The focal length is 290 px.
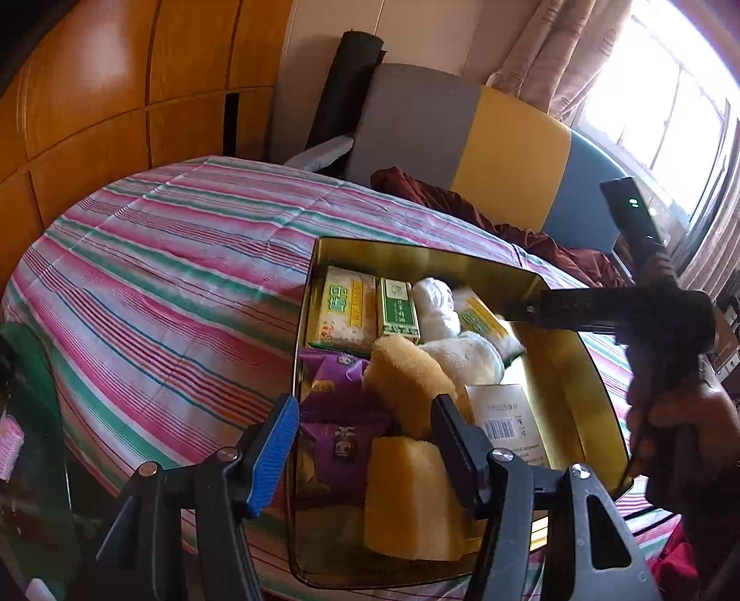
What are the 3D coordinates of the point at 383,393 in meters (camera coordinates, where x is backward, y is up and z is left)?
(-0.168, -0.043, -0.012)

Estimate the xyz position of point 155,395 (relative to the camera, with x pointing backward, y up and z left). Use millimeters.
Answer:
(-173, -57, 163)

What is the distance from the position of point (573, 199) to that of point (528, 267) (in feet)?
2.278

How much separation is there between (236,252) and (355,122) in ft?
2.918

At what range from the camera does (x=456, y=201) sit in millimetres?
561

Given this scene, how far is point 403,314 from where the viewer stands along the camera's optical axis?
239mm

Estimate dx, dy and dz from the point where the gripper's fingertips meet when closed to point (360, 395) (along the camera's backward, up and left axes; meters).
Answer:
(-0.042, -0.010, 0.002)

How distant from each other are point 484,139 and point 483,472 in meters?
1.035

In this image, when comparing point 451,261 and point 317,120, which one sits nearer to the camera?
point 451,261

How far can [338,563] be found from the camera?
5.02 inches

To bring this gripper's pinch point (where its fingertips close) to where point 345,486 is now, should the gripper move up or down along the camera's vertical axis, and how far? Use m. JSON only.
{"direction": "down", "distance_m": 0.055}

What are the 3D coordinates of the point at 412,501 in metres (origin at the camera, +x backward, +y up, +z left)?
(-0.112, -0.083, -0.022)

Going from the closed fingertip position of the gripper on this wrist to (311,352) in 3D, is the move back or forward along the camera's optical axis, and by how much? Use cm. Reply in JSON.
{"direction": "forward", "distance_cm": 7.2}

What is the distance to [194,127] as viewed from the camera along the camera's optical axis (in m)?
0.648

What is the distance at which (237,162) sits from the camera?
511 millimetres

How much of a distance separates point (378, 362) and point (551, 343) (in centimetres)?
23.7

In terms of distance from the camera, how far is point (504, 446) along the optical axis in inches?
5.51

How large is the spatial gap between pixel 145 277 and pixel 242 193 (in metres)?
0.234

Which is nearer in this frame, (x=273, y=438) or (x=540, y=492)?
(x=540, y=492)

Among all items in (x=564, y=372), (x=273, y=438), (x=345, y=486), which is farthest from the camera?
(x=564, y=372)

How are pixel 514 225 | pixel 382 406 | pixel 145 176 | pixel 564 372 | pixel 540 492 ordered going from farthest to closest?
pixel 514 225 > pixel 145 176 > pixel 564 372 > pixel 382 406 > pixel 540 492

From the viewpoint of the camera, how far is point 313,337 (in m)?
0.230

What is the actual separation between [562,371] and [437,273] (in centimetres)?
18.4

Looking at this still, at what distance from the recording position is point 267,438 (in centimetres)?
8.4

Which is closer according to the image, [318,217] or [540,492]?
[540,492]

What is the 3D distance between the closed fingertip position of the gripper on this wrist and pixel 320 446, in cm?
4.6

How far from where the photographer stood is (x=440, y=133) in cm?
78.9
